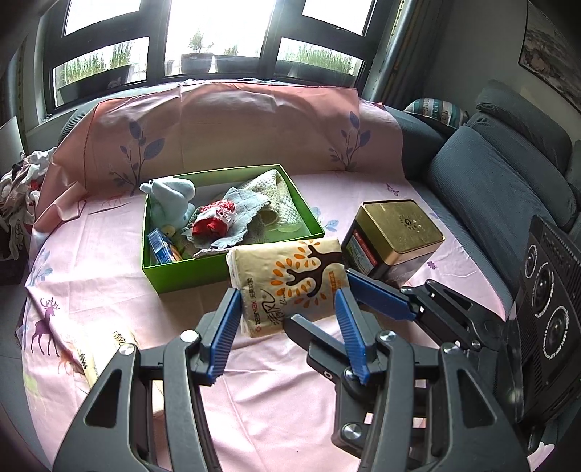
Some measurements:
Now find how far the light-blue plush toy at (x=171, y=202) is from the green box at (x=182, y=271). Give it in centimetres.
11.4

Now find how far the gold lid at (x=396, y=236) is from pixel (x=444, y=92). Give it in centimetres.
135.5

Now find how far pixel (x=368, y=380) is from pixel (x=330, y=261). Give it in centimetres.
8.2

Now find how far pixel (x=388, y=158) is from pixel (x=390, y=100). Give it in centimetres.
68.3

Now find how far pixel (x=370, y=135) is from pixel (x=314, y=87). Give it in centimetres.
22.9

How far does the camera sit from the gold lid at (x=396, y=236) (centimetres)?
25.7

